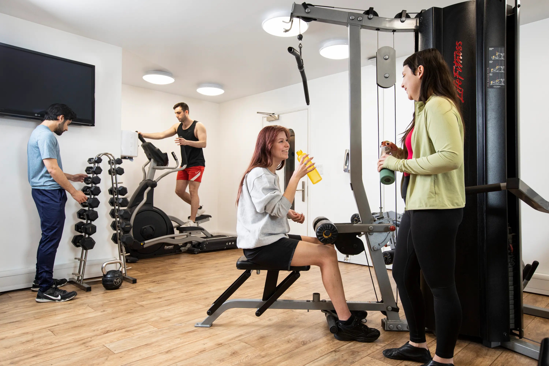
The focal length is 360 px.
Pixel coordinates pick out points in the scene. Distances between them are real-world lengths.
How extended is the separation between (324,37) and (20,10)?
101 inches

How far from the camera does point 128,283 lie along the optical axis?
10.3 feet

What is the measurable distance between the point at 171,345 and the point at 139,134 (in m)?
2.84

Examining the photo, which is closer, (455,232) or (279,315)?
(455,232)

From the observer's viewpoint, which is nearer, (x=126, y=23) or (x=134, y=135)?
(x=126, y=23)

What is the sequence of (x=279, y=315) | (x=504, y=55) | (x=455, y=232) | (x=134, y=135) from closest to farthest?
(x=455, y=232) < (x=504, y=55) < (x=279, y=315) < (x=134, y=135)

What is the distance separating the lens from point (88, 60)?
3.42m

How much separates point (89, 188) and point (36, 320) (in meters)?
1.09

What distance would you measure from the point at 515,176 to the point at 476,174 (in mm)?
188

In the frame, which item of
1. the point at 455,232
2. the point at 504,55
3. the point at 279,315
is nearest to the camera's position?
the point at 455,232

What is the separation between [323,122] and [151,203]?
7.78 ft

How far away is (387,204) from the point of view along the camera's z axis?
3975 millimetres

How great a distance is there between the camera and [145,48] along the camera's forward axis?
12.3 feet

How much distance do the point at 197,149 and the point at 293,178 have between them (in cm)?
303

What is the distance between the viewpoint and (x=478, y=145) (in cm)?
188

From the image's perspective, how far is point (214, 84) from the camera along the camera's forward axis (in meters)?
5.06

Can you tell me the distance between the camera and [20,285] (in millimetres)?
2938

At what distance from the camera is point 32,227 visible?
3.03 meters

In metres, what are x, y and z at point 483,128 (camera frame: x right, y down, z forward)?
(1.08, -0.28, 1.86)

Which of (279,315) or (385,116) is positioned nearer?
(279,315)

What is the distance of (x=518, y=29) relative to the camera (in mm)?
1864

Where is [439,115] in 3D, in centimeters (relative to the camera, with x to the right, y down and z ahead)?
(64, -26, 139)

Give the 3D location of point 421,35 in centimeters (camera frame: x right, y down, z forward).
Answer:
(84, -84, 205)
